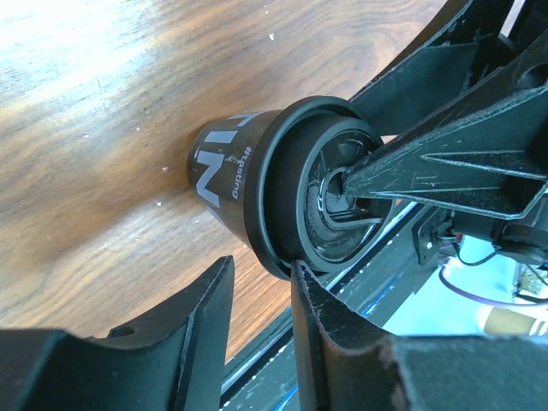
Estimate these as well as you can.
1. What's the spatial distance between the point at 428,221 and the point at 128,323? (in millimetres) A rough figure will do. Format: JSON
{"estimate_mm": 424}
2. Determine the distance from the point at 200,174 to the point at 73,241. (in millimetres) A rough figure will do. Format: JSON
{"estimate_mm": 79}
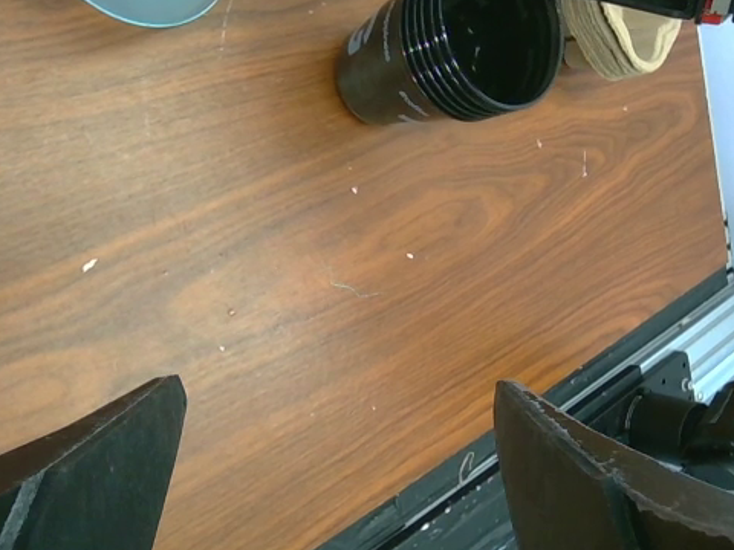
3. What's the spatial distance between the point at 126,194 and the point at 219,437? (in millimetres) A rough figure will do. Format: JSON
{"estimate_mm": 153}
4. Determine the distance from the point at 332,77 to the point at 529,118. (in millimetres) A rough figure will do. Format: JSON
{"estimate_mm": 189}
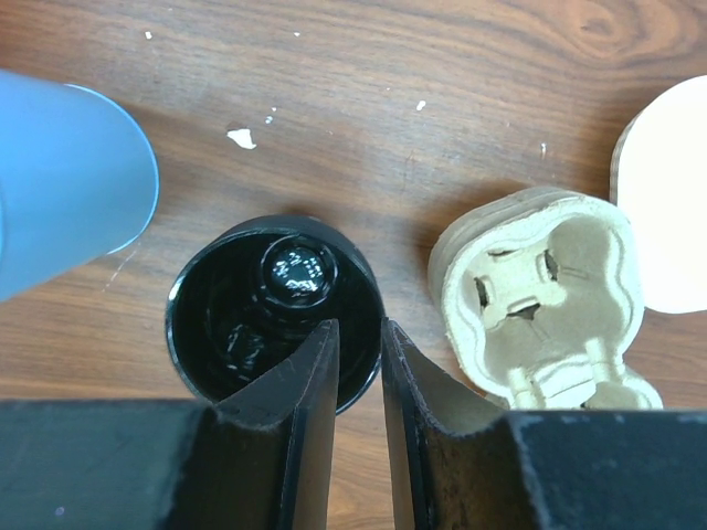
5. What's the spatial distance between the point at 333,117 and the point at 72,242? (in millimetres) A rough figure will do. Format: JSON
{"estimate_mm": 159}
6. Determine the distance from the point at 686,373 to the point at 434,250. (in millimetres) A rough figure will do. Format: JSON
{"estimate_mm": 248}
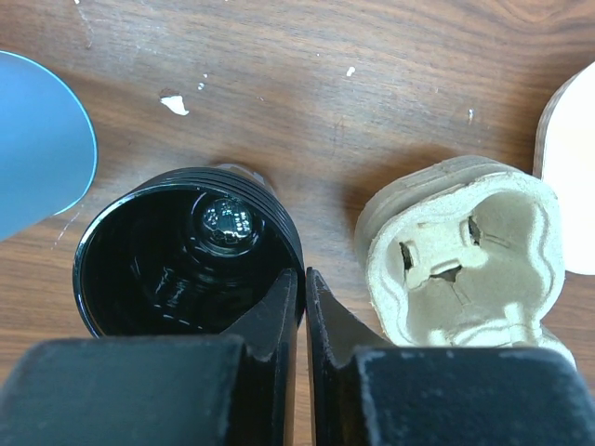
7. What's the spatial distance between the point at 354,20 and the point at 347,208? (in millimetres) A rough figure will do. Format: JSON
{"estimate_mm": 120}
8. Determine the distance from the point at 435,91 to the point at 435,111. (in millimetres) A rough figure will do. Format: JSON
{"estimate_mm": 12}
